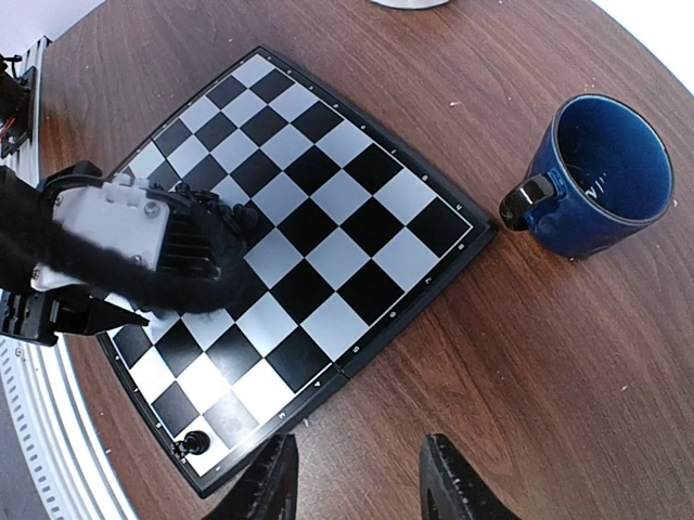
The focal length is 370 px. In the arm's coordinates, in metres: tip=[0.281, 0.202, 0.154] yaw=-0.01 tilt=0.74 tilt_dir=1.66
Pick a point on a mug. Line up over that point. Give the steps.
Mug: at (599, 181)
Spot straight below the gripper: (380, 408)
Offset right in the picture ≈ 0.176 m
Offset up in the picture ≈ 0.148 m
Picture right, in the arm's axes = (cos(yaw), sin(yaw)) = (cos(-0.01), sin(-0.01)) = (1.000, -0.010)
Picture up, in the arm's axes = (-sin(yaw), cos(yaw)) = (0.010, 1.000)
Move = offset right × picture right + offset up × picture up = 0.176 × (1.000, -0.010) + 0.148 × (0.010, 1.000) = (0.177, 0.146) m
New position = tip + move = (0.281, 0.202) + (0.177, 0.146) = (0.458, 0.348) m
Length of the move = √(0.177² + 0.146²) = 0.229 m
Lined up before moving (within 0.02 m)? 0.229 ≥ 0.02, so no
